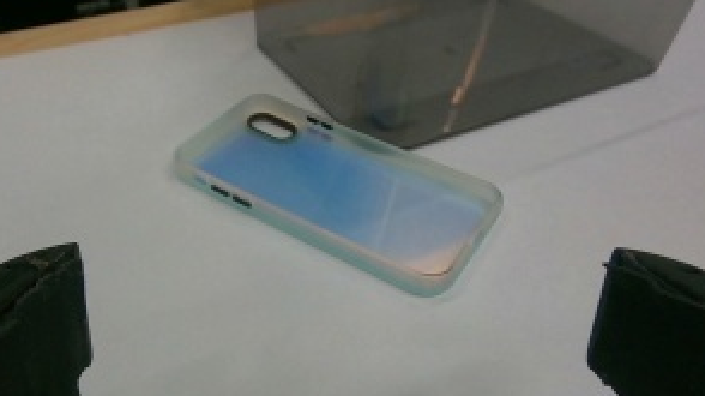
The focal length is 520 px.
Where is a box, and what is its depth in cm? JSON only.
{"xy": [430, 46], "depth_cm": 23.3}
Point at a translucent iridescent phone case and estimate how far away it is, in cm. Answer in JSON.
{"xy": [380, 205], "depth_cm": 24.2}
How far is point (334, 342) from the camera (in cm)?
19.0
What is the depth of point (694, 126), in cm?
29.0
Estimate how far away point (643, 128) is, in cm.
28.7
